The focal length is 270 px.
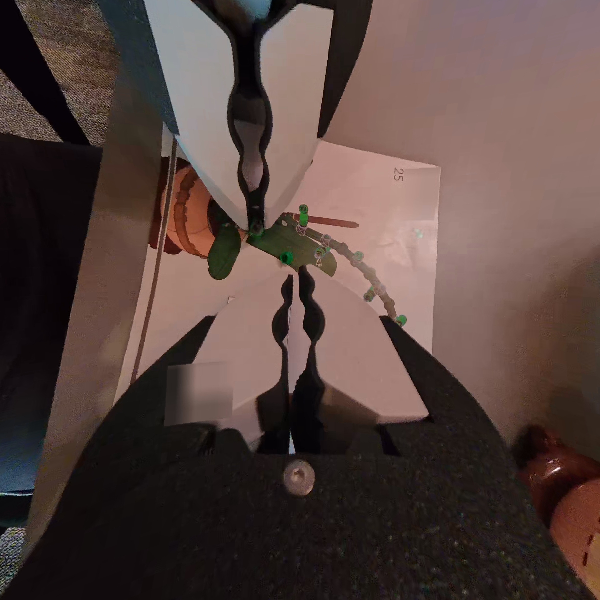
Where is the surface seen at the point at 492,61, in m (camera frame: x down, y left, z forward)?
(-0.185, -0.149, 0.201)

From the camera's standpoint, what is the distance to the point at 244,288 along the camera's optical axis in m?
0.16

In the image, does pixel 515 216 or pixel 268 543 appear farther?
pixel 515 216

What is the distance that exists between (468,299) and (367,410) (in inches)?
5.95

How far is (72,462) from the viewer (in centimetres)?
13.5

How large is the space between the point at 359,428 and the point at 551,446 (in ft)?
0.56

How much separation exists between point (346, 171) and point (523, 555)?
0.594 ft

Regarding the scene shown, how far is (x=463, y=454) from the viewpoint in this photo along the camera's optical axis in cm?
5.7

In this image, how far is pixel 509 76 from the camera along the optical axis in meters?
0.20

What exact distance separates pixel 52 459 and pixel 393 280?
0.21 meters

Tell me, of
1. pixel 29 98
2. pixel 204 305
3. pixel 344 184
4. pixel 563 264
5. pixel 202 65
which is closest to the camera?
pixel 202 65

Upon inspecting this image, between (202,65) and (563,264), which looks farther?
(563,264)

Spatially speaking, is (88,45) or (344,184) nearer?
(344,184)

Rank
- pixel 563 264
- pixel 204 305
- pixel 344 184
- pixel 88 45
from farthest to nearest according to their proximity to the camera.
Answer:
pixel 88 45 > pixel 563 264 > pixel 344 184 > pixel 204 305

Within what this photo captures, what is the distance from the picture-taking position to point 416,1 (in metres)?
0.20

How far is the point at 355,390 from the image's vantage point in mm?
70

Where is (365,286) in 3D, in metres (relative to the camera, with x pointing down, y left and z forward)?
(-0.009, -0.041, 0.168)

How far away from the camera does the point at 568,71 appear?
0.21 meters

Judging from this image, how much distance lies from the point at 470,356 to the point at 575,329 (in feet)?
0.28

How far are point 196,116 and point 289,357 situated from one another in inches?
4.88

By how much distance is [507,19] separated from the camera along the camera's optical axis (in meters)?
0.21

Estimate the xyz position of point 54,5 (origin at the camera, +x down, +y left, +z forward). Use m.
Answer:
(-0.949, 0.789, 0.831)

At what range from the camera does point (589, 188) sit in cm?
20.3
